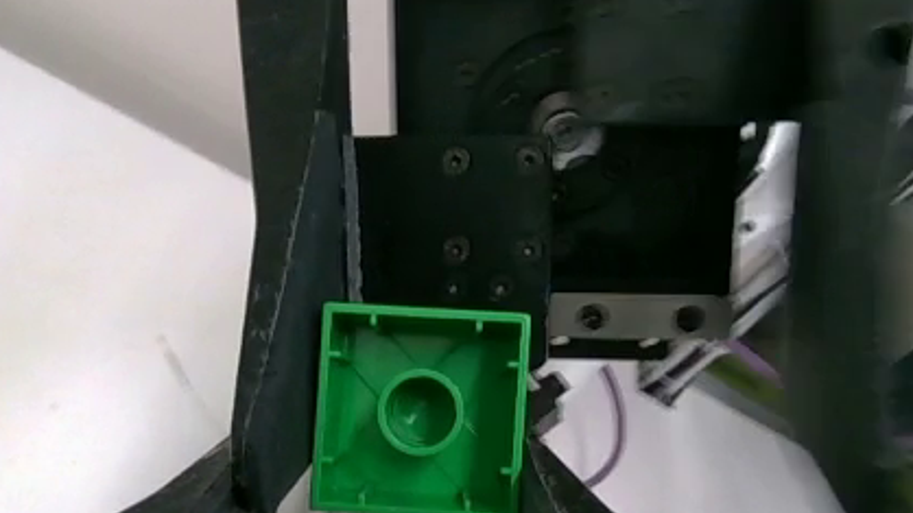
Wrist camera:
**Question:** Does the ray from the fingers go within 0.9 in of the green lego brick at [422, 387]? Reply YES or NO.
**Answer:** YES

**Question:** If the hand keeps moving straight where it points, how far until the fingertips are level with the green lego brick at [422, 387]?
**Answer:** 0.6 cm

